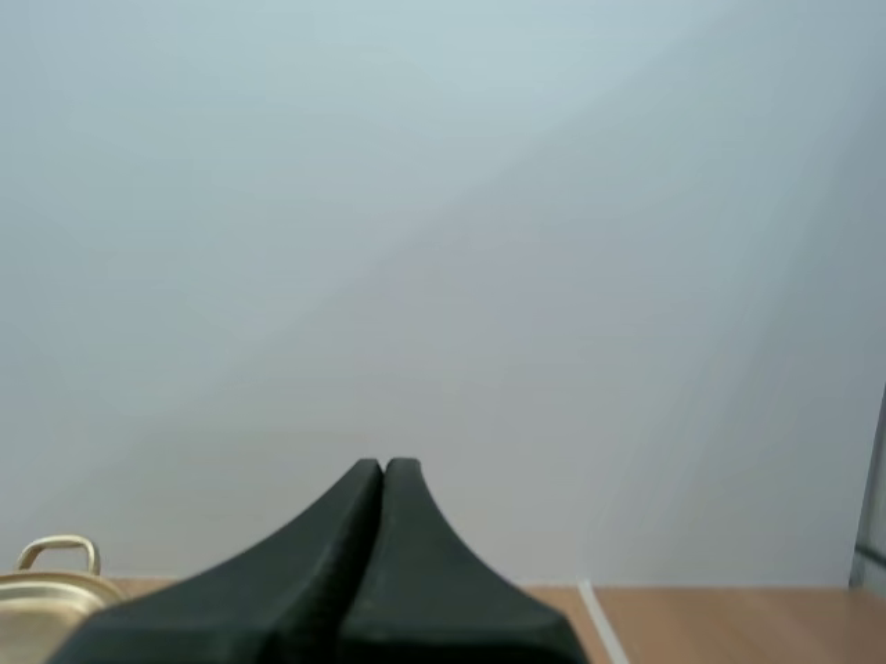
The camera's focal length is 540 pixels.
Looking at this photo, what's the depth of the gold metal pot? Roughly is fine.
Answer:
33 centimetres
